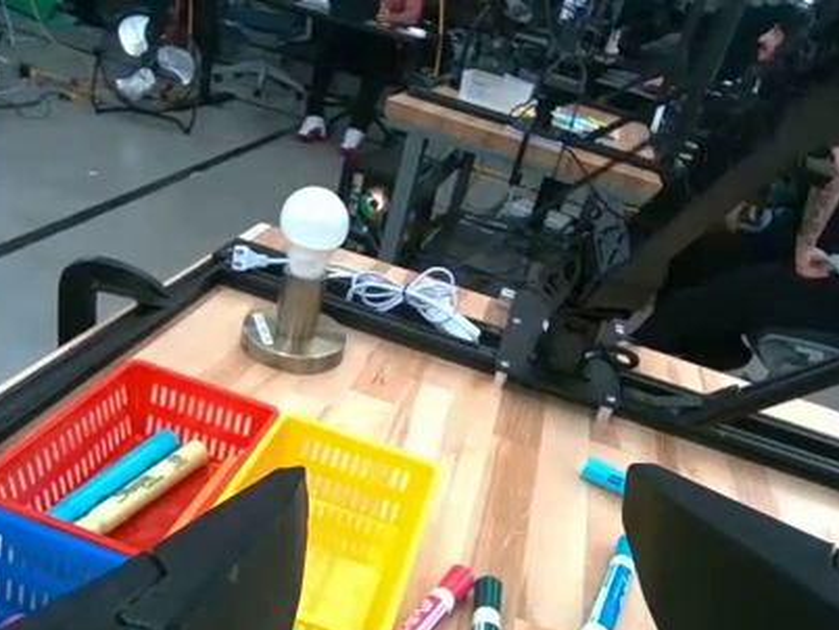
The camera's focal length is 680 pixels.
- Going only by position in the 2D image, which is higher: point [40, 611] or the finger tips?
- The finger tips.
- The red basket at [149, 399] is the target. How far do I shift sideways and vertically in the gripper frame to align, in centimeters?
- 19.5 cm left, 11.7 cm down.
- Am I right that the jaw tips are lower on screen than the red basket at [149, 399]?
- Yes.
